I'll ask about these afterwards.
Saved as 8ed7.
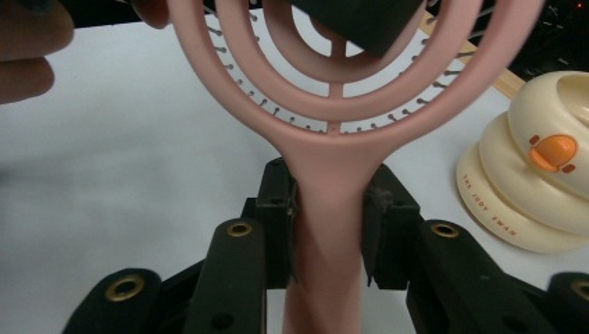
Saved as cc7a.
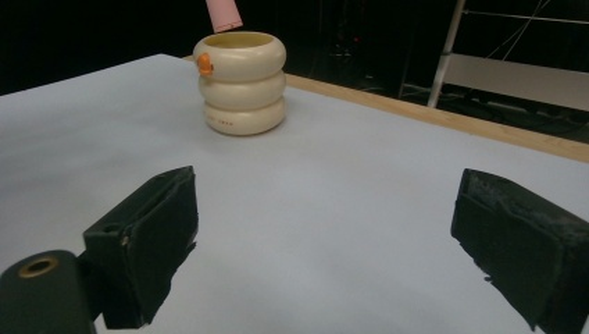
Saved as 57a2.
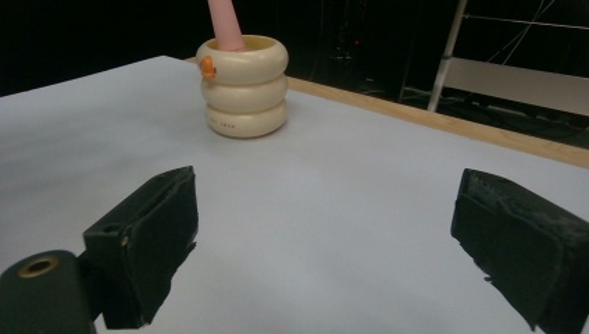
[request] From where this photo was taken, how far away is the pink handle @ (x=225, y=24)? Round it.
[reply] 13 inches.
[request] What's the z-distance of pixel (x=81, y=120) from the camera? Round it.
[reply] 16 inches.
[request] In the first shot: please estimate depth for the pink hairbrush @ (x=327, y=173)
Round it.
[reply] 3 inches.
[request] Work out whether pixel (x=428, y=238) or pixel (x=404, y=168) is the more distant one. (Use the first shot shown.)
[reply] Pixel (x=404, y=168).
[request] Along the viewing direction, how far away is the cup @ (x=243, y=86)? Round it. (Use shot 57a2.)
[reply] 13 inches.
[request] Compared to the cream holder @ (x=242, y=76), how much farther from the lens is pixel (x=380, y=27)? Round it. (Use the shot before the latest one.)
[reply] 56 inches.
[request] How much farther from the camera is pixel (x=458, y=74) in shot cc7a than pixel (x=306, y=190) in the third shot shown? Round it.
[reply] 49 inches.
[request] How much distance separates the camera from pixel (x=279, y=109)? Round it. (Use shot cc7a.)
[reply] 14 inches.
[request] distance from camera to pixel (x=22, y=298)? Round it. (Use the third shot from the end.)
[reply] 7 inches.
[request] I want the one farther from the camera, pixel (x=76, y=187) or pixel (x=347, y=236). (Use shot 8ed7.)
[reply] Pixel (x=76, y=187).
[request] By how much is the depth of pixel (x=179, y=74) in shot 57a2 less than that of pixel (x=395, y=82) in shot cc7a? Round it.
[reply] 46 inches.
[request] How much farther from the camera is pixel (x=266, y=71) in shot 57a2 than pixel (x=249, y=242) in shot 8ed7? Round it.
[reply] 10 inches.
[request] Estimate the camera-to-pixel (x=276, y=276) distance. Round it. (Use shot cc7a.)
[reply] 8 inches.
